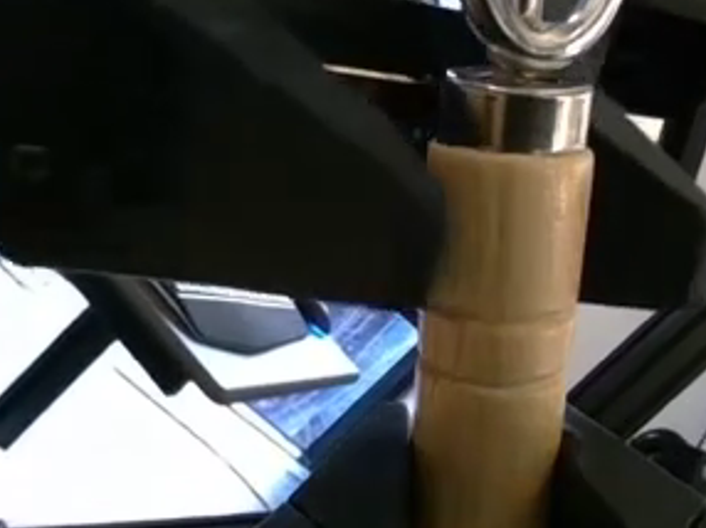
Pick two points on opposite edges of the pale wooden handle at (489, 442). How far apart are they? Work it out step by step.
Actual size ~ 1.6 cm
Edges: (416, 438), (559, 446)
Size in the image = sqrt((559 - 416)**2 + (446 - 438)**2) = 143 px
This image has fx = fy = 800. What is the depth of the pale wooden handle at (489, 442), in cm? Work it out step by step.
Distance = focal length * actual size / size in the image = 800 * 1.6 / 143 = 9.0 cm
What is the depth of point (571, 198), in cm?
8.4
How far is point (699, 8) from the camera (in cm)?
15.8
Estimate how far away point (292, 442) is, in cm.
366.6
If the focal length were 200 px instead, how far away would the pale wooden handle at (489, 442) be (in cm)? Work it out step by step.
Distance = focal length * actual size / size in the image = 200 * 1.6 / 143 = 2.2 cm
